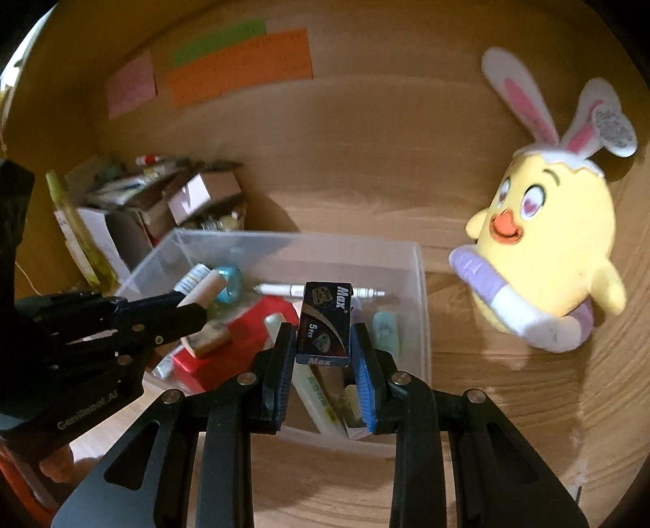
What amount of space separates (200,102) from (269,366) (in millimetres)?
336

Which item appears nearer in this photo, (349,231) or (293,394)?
(293,394)

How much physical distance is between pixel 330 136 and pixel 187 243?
0.671ft

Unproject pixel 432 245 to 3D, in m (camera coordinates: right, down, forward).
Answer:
(0.148, -0.032, 0.306)

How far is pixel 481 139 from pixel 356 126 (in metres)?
0.140

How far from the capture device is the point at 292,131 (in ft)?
0.854

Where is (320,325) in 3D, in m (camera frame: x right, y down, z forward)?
(0.000, 0.029, 0.127)

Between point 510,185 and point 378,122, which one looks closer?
point 510,185

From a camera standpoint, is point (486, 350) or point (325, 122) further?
point (325, 122)

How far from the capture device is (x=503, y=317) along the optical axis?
142mm

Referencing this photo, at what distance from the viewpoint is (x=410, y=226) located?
30.1 centimetres

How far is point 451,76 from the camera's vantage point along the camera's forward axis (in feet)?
0.562

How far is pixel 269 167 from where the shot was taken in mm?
298

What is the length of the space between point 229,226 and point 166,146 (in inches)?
7.50

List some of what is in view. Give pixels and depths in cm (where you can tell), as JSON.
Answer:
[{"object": "small dark box", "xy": [325, 325], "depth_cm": 12.7}, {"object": "clear plastic bin", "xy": [419, 284]}, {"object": "sticky notes", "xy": [240, 65], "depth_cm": 21.1}, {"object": "yellow bunny-eared plush", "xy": [544, 252]}]

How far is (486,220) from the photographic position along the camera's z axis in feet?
0.659

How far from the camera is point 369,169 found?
269 mm

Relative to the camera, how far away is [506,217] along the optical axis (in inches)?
6.38
